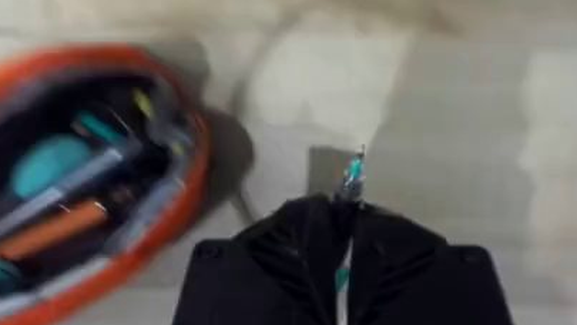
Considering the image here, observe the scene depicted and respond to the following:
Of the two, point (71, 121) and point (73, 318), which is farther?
point (73, 318)

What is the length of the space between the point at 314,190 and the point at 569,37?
0.479 feet

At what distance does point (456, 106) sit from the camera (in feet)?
0.835

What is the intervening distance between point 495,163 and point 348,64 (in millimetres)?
90

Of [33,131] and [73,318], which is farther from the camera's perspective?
[73,318]

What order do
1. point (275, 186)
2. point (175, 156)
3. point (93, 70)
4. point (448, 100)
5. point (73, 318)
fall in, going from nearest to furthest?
point (93, 70)
point (175, 156)
point (448, 100)
point (275, 186)
point (73, 318)

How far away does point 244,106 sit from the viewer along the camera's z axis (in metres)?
0.270

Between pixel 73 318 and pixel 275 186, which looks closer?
pixel 275 186

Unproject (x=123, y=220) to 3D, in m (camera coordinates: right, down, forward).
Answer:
(-0.076, 0.027, 0.249)

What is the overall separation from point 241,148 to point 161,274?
86mm

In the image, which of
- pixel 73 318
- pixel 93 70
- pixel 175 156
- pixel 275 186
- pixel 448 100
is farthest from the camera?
pixel 73 318

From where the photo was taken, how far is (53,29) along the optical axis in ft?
0.906

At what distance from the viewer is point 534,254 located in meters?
0.264

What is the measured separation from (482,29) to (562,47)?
4.0 centimetres

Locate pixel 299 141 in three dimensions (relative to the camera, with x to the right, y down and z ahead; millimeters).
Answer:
(6, -11, 270)

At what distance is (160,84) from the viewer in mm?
231

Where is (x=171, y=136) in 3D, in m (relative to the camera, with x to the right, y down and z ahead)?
(-0.051, -0.012, 0.236)

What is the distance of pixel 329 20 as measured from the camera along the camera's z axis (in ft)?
0.837

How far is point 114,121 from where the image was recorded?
261 mm

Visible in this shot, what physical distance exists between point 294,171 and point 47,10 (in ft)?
0.481

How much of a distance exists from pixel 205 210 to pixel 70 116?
8.0cm

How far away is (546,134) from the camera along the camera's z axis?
0.251 metres

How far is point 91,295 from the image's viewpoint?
22.3 centimetres
